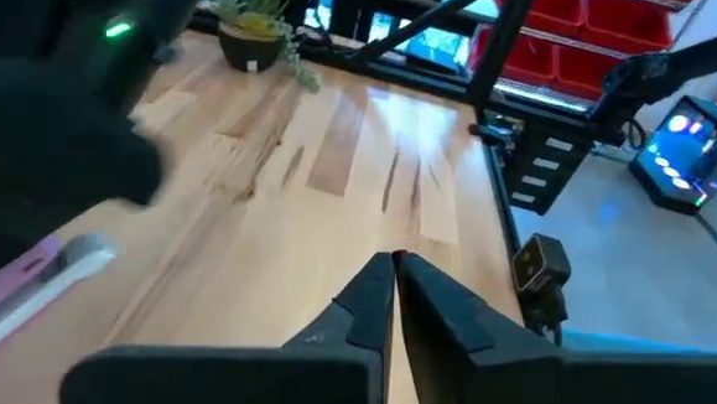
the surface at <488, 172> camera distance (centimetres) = 59.5
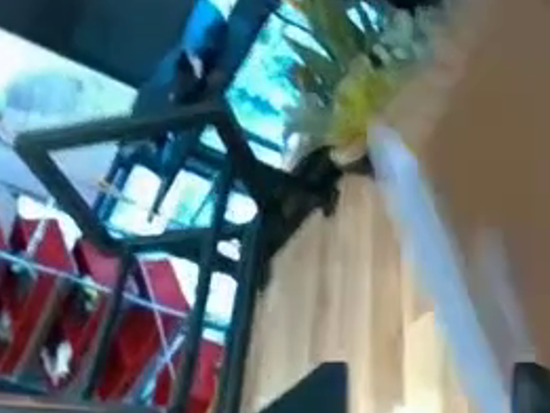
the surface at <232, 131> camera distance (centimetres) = 60.1
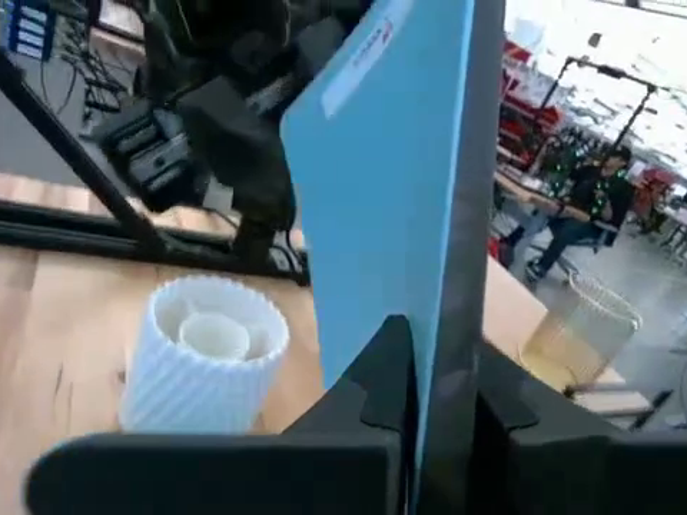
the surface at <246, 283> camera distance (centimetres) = 69.6
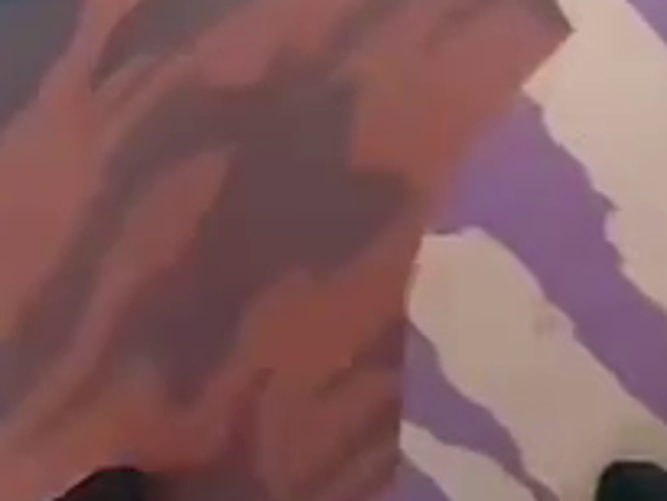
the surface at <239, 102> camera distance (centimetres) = 10.1
